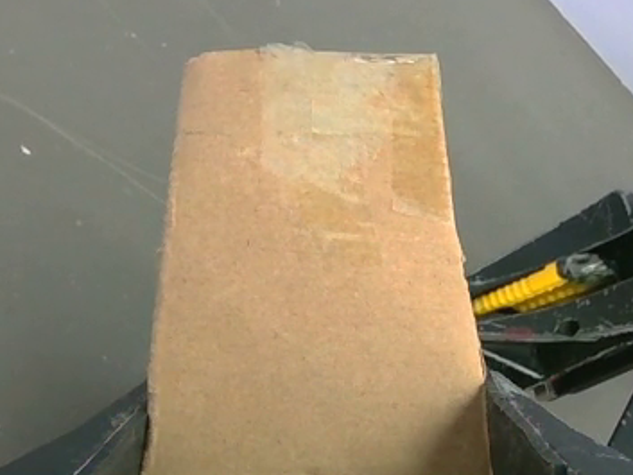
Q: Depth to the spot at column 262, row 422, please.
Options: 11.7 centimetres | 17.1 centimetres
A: 11.7 centimetres
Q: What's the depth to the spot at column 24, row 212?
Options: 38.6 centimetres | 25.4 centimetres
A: 38.6 centimetres
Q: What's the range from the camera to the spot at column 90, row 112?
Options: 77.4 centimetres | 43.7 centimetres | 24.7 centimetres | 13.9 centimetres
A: 43.7 centimetres
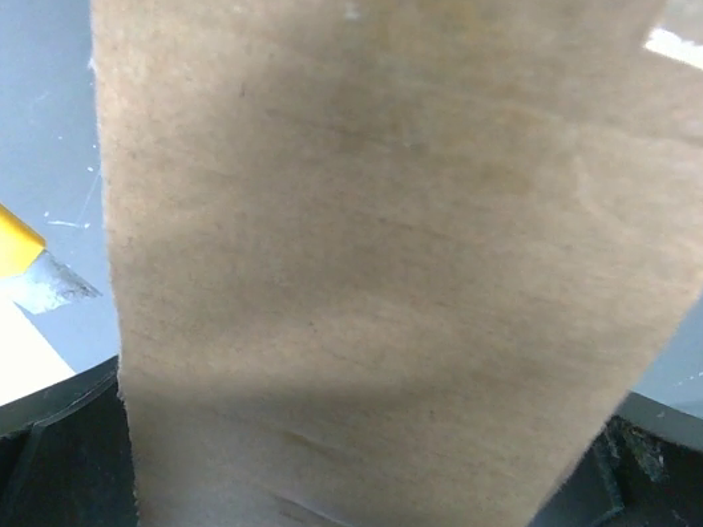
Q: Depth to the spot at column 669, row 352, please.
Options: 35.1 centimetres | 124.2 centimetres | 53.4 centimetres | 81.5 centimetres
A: 35.1 centimetres
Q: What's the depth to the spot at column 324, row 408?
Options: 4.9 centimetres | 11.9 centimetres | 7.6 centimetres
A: 7.6 centimetres
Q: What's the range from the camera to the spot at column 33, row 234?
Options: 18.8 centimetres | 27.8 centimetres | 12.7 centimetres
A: 12.7 centimetres
